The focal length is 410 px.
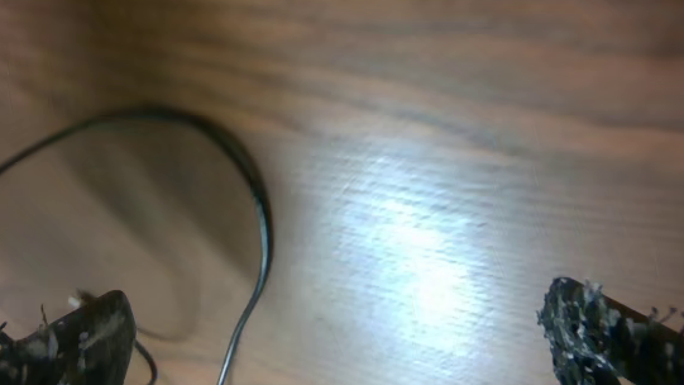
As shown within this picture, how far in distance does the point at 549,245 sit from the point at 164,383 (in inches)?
12.99

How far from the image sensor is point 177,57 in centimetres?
20.9

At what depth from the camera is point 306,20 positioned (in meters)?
0.179

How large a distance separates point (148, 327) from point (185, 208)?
13.5 centimetres

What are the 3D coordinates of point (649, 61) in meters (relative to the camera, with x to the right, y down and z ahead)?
(0.107, -0.046, 0.144)

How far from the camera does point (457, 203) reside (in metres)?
0.190

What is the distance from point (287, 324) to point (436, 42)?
19.2cm

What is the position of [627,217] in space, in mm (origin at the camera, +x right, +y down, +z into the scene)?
(115, 10, 168)

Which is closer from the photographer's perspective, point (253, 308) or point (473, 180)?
point (473, 180)

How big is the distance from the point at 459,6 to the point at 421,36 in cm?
1.8

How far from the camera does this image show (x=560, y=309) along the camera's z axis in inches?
3.61

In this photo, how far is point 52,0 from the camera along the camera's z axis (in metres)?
0.222

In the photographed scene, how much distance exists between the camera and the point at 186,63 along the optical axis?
0.209m

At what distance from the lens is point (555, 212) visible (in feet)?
0.580

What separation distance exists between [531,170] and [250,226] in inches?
5.96

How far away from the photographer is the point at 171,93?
0.220m

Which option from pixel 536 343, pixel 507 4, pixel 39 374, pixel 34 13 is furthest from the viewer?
pixel 34 13

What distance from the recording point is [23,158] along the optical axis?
0.961 feet

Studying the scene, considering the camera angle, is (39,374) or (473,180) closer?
(39,374)

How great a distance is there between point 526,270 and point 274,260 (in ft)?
0.446

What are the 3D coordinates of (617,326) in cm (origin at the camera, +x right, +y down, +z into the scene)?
(5.0, 2.4, 7.7)

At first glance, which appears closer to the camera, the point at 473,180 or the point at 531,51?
the point at 531,51

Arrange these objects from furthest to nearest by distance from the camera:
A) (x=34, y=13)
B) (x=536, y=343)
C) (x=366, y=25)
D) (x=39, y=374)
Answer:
1. (x=34, y=13)
2. (x=536, y=343)
3. (x=366, y=25)
4. (x=39, y=374)
